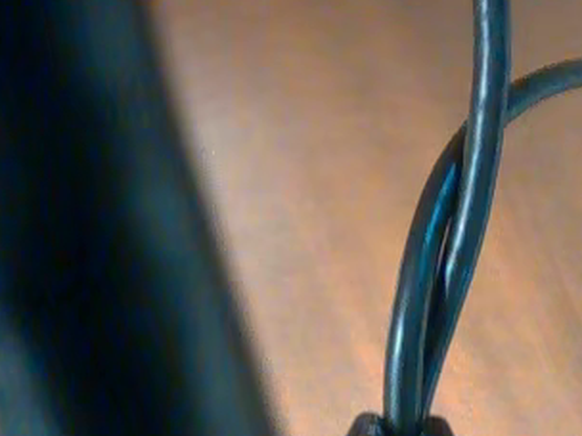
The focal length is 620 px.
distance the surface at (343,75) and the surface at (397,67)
approx. 0.032 meters

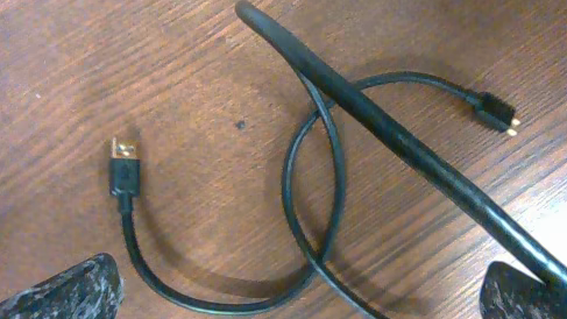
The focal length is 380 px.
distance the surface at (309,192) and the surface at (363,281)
approx. 0.056 meters

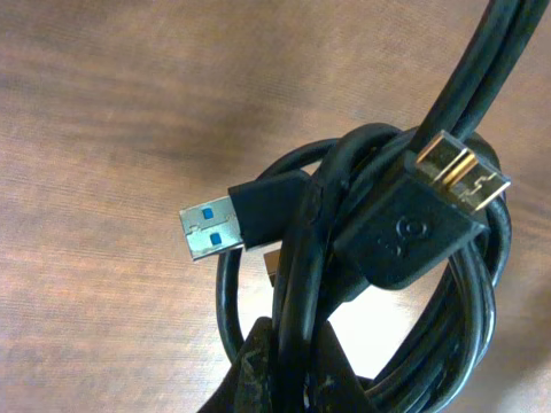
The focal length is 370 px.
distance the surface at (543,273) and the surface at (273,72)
approx. 0.275 meters

